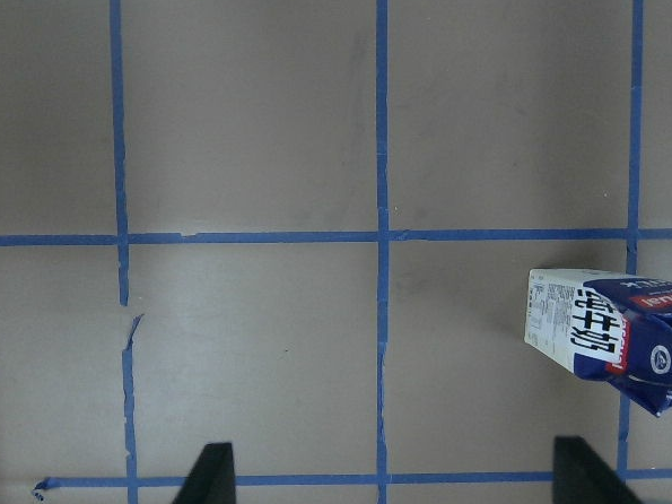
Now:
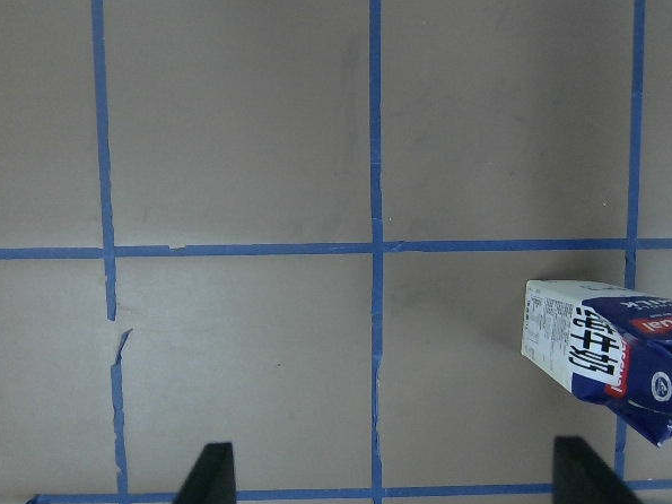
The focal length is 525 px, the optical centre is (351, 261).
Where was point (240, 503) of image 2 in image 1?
[245, 490]
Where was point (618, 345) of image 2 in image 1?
[618, 323]
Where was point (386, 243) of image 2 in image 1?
[392, 232]
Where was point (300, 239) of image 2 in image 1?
[308, 227]
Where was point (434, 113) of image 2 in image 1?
[439, 105]
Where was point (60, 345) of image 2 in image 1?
[73, 329]
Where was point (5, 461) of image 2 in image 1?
[17, 444]
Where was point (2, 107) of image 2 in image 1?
[23, 99]
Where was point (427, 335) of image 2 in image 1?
[432, 322]
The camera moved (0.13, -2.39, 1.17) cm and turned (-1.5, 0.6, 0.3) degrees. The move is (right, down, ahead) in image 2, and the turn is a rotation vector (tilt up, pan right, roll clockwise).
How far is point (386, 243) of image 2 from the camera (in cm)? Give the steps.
Same point in image 1: (392, 232)
Lens distortion: small
With the camera's turn undone = (392, 232) rotated by (1.5, -0.6, -0.3) degrees = (386, 218)
Shift in y = 218 − 243 = -25 px
Pixels from centre = 218 − 261 = -43 px
Depth = (focal length × move down − pixels from centre × move ahead) / shift = (525 × (-2.39) − (-43) × 1.17) / (-25) = (-1254.75 − (-50.31)) / (-25) = -1204.44 / (-25) = 48.2 cm
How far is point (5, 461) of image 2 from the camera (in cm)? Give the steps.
Same point in image 1: (17, 444)
Lens distortion: small
With the camera's turn undone = (17, 444) rotated by (1.5, -0.6, -0.3) degrees = (13, 432)
Shift in y = 432 − 461 = -29 px
Pixels from centre = 432 − 261 = 171 px
Depth = (focal length × move down − pixels from centre × move ahead) / shift = (525 × (-2.39) − 171 × 1.17) / (-29) = (-1254.75 − 200.07) / (-29) = -1454.82 / (-29) = 50.2 cm
